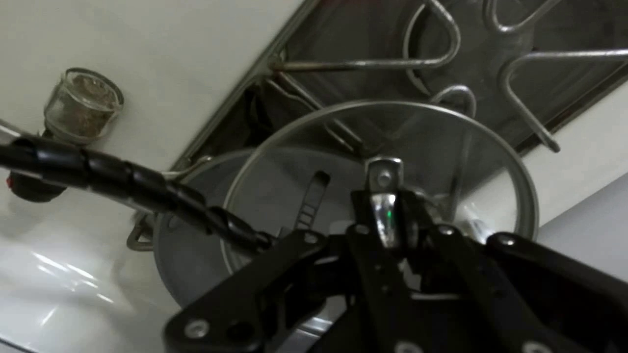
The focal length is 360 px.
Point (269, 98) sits 292 millimetres from the camera.
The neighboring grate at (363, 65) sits 261 millimetres from the camera.
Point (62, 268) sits 388 millimetres from the camera.
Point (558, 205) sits 343 millimetres from the camera.
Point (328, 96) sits 306 millimetres from the camera.
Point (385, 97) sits 309 millimetres from the camera.
